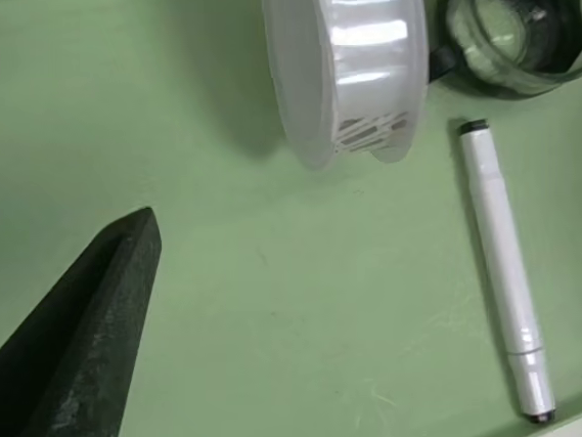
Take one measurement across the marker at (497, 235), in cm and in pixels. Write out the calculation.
Real size ≈ 15.6 cm
Endpoints: (471, 122), (541, 423)
Apparent size = √((541 − 471)² + (423 − 122)²) = 309 px
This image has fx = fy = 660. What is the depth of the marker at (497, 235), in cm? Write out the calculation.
Depth = focal length × real size ÷ apparent size = 660 × 15.6 ÷ 309 = 33.3 cm
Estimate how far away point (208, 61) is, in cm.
30.6
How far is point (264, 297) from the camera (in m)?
0.309
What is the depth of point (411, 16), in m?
0.226
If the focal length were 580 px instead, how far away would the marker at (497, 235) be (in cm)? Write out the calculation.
Depth = focal length × real size ÷ apparent size = 580 × 15.6 ÷ 309 = 29.3 cm
